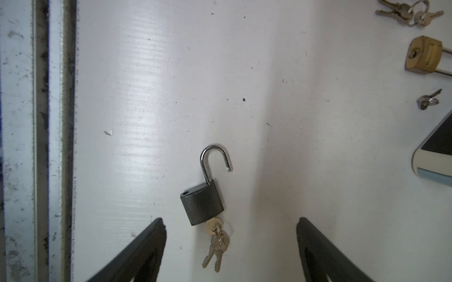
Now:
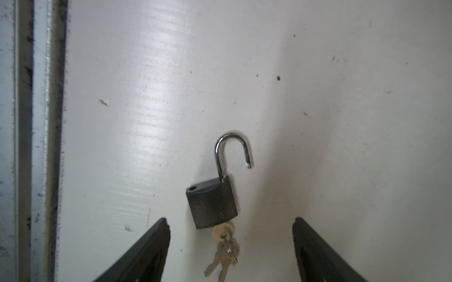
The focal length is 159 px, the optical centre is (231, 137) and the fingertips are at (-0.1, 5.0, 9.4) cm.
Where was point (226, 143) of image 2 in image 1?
[209, 154]
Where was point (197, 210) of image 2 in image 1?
[190, 209]
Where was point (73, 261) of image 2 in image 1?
[87, 271]
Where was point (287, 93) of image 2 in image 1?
[252, 110]
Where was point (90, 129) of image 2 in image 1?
[97, 155]
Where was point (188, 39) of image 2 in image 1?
[171, 78]
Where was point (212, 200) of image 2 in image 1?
[202, 200]
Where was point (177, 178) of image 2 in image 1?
[172, 187]
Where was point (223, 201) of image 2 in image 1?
[211, 199]
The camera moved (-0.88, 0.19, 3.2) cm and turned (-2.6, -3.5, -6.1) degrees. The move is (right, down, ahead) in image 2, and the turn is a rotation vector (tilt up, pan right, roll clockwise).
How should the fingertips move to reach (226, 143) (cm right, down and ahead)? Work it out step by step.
Match in image 1: (209, 154)
Lens distortion: small
Without the rotation = (209, 154) rotated by (2.6, 3.5, 6.1) degrees = (218, 145)
Shift in x = 218 - 226 = -8 px, too small to triangulate
Depth by eye ≈ 11.6 cm
Right of the camera = (x - centre x) × depth / focal length = (226 - 231) × 11.6 / 159 = -0.4 cm
Down from the camera = (y - centre y) × depth / focal length = (143 - 137) × 11.6 / 159 = 0.4 cm
Offset = (right, down, depth) - fingertips = (-0.4, 0.4, 11.6) - (-0.1, 5.0, 9.4) = (-0.3, -4.6, 2.2) cm
If I closed now, would that point be between the fingertips? no
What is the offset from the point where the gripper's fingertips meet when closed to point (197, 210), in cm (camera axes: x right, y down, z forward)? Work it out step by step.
Match in image 1: (190, 209)
Lens distortion: small, but non-square pixels can throw off triangulation
Depth by eye ≈ 11.2 cm
Right of the camera ≈ -2.4 cm
Down from the camera ≈ 4.9 cm
Offset = (right, down, depth) - fingertips = (-2.4, 4.9, 11.2) - (-0.1, 5.0, 9.4) = (-2.3, -0.1, 1.8) cm
If I closed now, would that point be between the fingertips? no
